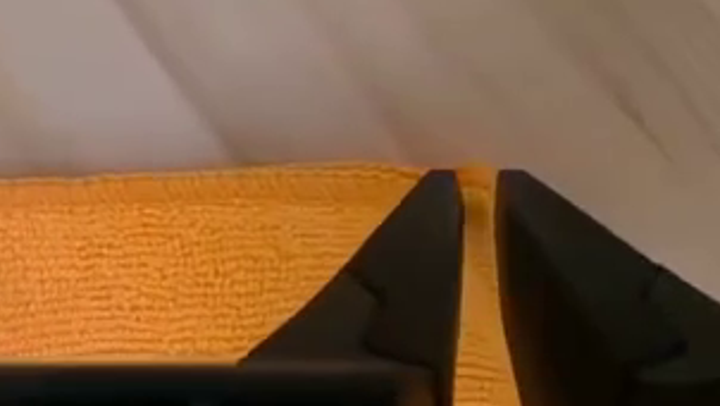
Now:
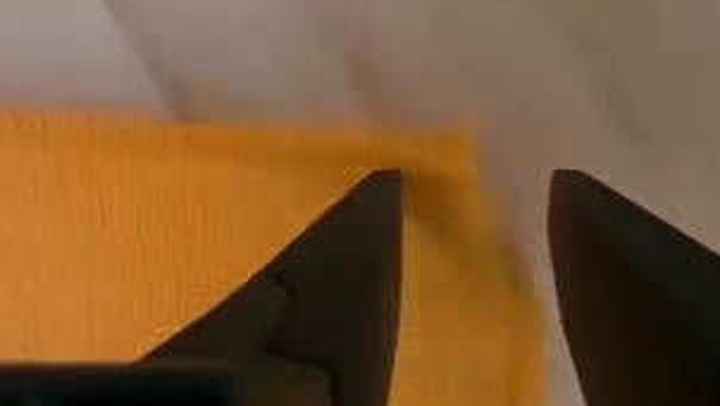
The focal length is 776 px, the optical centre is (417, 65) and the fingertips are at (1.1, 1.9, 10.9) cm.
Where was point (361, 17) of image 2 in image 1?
[395, 68]
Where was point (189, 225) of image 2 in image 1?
[257, 262]
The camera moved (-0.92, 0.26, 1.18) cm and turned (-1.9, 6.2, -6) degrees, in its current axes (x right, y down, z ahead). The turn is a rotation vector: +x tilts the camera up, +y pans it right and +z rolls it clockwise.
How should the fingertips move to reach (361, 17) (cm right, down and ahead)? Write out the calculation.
In image 1: (395, 68)
Lens distortion: small
Corrected for the turn = (395, 68) rotated by (1.9, -6.2, 6) degrees = (312, 35)
Shift in x = 312 - 361 = -49 px
Pixels from centre = 312 - 417 = -105 px
Depth = (focal length * move right - pixels from centre * move ahead) / shift = (776 * (-0.92) - (-105) * 1.18) / (-49) = (-713.92 - (-123.9)) / (-49) = -590.02 / (-49) = 12.0 cm
Right of the camera = (x - centre x) * depth / focal length = (361 - 417) * 12.0 / 776 = -0.9 cm
Down from the camera = (y - centre y) * depth / focal length = (17 - 65) * 12.0 / 776 = -0.7 cm
From the fingertips = (right, down, depth) - fingertips = (-0.9, -0.7, 12.0) - (1.1, 1.9, 10.9) = (-2.0, -2.6, 1.1) cm
If I closed now, would that point be between the fingertips? no
